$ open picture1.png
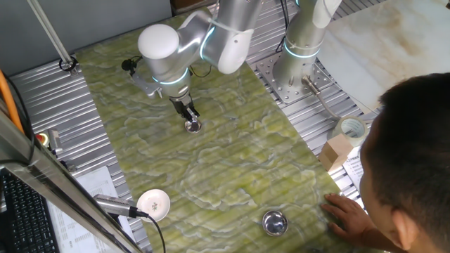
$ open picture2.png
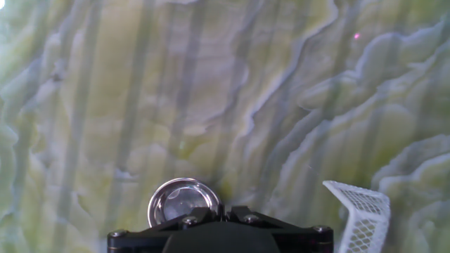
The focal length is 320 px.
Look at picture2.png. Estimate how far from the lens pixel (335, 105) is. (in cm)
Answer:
Roughly 26 centimeters
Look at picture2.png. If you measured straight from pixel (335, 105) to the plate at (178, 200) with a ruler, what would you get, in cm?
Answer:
Roughly 15 centimeters
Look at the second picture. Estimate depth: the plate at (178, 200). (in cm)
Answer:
Roughly 26 centimeters
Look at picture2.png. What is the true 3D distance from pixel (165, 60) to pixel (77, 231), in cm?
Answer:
Roughly 16 centimeters
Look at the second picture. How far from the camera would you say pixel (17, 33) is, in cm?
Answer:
Roughly 25 centimeters
